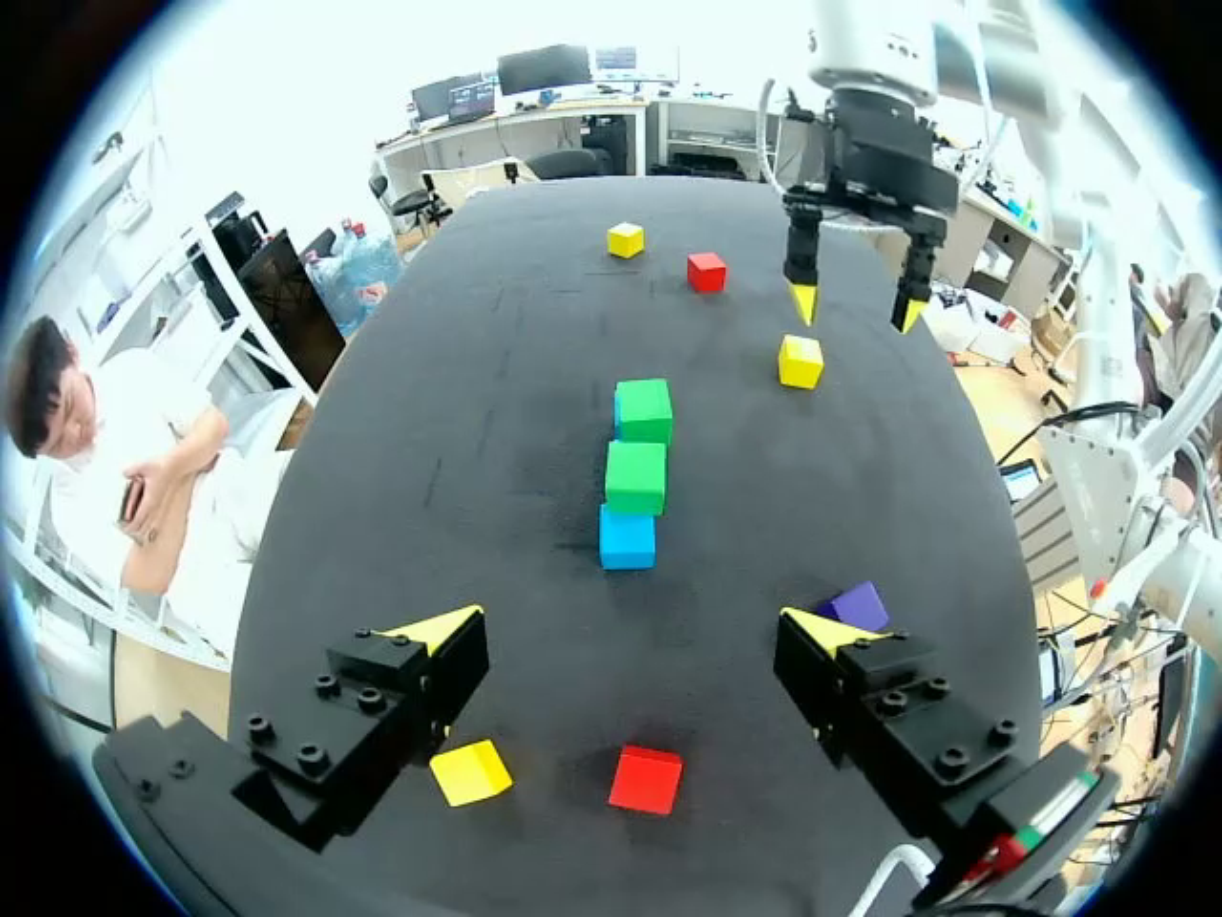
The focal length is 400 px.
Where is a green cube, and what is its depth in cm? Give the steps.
Position in the image: (634, 463)
Edges: (635, 444), (635, 512)
Span in pixels = 512 - 444 = 68 px
Physical span ≈ 3.6 cm
Depth = focal length × physical span / span in pixels = 400 × 3.6 / 68 = 21.2 cm
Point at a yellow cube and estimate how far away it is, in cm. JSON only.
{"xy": [799, 358], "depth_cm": 28.8}
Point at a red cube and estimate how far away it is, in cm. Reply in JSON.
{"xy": [646, 774], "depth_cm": 15.2}
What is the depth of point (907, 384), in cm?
31.7
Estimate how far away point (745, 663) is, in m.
0.206
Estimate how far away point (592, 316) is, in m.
0.364
